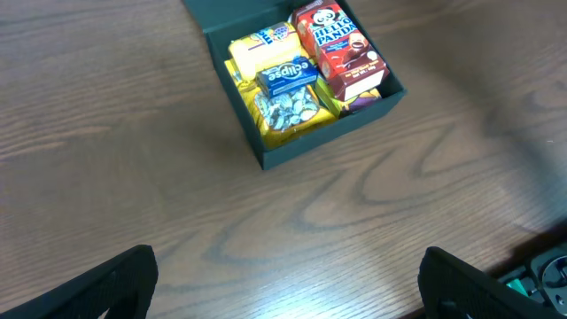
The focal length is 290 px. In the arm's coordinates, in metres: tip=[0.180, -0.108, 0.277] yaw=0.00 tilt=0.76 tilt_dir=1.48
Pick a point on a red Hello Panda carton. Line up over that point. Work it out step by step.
Red Hello Panda carton: at (351, 63)
Spot straight below the gripper: (266, 253)
Gap right in the picture: about 0.096 m
Gap up in the picture: about 0.222 m
Picture right, in the arm's axes = (cos(yaw), sin(yaw)) = (cos(0.00), sin(0.00)) = (1.000, 0.000)
Picture up, in the arm's axes = (-sin(yaw), cos(yaw)) = (0.000, 1.000)
Move = gap right * picture right + gap up * picture up = 0.096 * (1.000, 0.000) + 0.222 * (0.000, 1.000) = (0.096, 0.222) m
Goal = tip + move = (0.180, -0.108) + (0.096, 0.222) = (0.276, 0.114) m
Distance to move = sqrt(0.096^2 + 0.222^2) = 0.242 m
Lined up before moving (within 0.02 m)? 0.242 >= 0.02, so no
